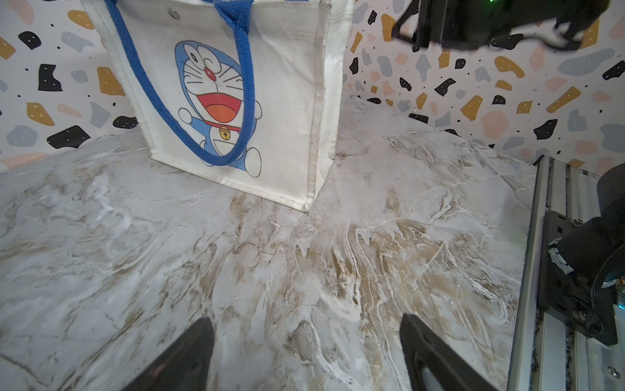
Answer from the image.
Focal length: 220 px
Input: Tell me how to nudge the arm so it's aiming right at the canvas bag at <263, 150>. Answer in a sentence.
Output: The planar move that aligns the end effector with the canvas bag at <263, 150> is 6.3 centimeters left and 1.2 centimeters up.
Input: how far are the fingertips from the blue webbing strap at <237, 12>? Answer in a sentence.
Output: The gap between the jaw tips and the blue webbing strap at <237, 12> is about 23.5 centimeters.
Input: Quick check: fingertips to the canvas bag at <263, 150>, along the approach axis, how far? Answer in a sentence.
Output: Along where the gripper points, the separation between its tips and the canvas bag at <263, 150> is 24.3 centimeters.
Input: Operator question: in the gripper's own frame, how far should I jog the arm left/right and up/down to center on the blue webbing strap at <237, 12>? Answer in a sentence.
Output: The sideways and vertical offset from the gripper's axis to the blue webbing strap at <237, 12> is 6.2 centimeters left and 14.0 centimeters up.
